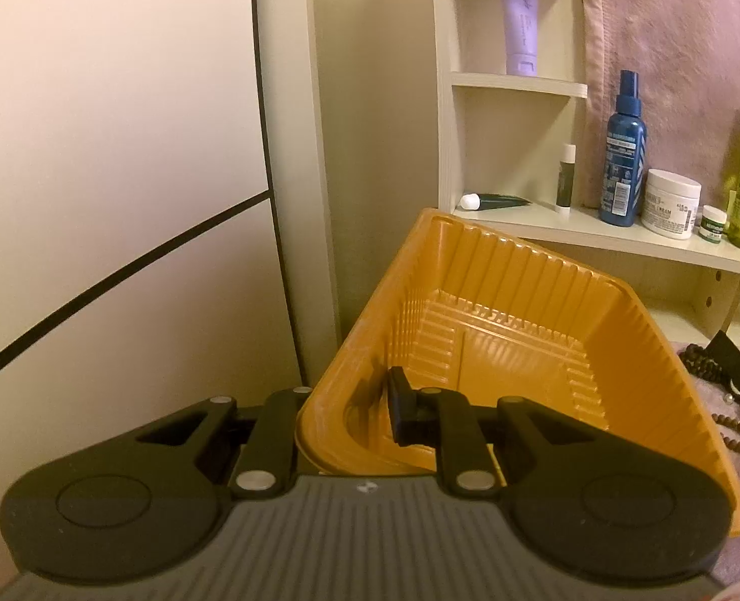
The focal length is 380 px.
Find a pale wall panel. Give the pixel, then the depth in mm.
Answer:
(115,165), 231 mm

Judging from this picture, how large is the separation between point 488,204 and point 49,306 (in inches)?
15.53

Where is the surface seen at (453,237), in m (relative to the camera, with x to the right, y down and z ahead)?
(0.071, -0.053, 0.305)

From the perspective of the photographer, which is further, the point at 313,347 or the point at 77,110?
the point at 313,347

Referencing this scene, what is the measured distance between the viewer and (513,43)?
25.7cm

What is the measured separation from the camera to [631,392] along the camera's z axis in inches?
8.27

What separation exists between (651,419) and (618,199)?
0.22 metres

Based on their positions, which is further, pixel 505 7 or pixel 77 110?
pixel 505 7

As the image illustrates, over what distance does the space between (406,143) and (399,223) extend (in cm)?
10.4

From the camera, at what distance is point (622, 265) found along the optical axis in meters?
0.38

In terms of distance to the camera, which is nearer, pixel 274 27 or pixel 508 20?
pixel 508 20

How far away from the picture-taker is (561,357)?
0.28 metres

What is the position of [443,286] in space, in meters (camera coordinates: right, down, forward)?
(0.064, -0.012, 0.321)

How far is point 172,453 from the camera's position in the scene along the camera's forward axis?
0.06 m

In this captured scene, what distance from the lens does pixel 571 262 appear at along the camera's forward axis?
0.29 metres

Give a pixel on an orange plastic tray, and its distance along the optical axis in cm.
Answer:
[643,366], 20.7 cm

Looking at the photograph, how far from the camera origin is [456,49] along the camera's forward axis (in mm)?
280

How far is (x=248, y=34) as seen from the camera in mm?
322

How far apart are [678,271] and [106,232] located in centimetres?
61.1
